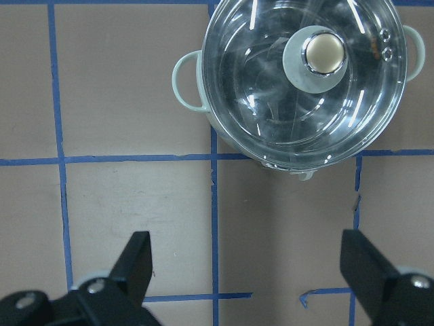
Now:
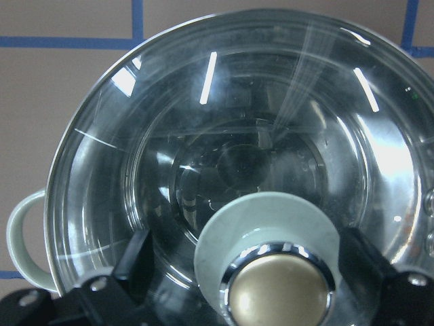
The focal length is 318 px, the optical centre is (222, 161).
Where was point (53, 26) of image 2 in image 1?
out of view
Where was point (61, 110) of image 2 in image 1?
[162, 41]
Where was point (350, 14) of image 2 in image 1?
out of view
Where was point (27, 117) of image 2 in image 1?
[139, 46]
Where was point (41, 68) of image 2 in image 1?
[150, 15]
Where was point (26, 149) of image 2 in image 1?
[138, 68]
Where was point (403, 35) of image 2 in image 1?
out of view
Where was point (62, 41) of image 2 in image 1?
out of view
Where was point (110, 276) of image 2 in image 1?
on the gripper
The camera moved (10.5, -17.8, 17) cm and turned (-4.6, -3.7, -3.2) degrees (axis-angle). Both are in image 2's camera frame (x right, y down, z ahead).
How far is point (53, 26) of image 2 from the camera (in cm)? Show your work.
Same point in image 1: out of view, so can't triangulate
Estimated depth ~ 29.0 cm
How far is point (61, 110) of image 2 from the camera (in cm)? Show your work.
Same point in image 1: (162, 41)
Lens distortion: small
With the camera's turn undone = (162, 41) rotated by (4.6, 3.7, 3.2) degrees = (189, 9)
Shift in x = 189 - 61 = 128 px
Pixels from centre = 189 - 222 = -33 px
Depth = (focal length * move right - pixels from centre * move ahead) / shift = (318 * 10.5 - (-33) * 17) / 128 = (3339 - (-561)) / 128 = 3900 / 128 = 30.5 cm
